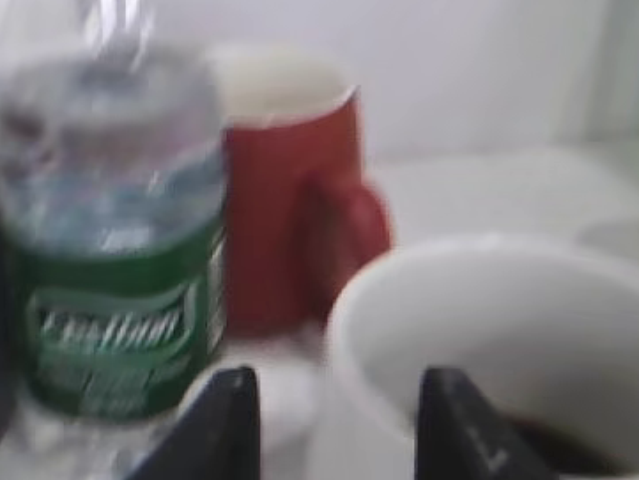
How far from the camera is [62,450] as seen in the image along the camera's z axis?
9.76 inches

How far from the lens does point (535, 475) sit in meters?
0.09

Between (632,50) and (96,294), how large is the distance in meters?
0.35

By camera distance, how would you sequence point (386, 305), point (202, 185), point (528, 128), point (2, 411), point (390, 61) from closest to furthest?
point (386, 305)
point (202, 185)
point (2, 411)
point (390, 61)
point (528, 128)

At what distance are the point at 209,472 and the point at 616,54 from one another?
0.43 meters

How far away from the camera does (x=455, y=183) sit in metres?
0.43

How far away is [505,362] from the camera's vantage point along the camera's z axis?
22.0 centimetres

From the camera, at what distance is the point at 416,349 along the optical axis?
0.21 m

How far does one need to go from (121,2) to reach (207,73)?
0.098ft

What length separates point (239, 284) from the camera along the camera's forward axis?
298 millimetres

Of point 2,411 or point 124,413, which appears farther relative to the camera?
point 2,411

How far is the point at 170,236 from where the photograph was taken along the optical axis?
0.718 feet

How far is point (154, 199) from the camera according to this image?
0.700 feet

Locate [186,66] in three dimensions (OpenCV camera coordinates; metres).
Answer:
(-0.033, -0.044, 0.218)

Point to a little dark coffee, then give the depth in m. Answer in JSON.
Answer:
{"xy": [558, 445], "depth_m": 0.219}

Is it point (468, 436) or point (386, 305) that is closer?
point (468, 436)

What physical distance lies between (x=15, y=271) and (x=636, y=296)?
0.15 meters

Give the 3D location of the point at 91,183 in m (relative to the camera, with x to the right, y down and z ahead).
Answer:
(-0.054, -0.014, 0.207)
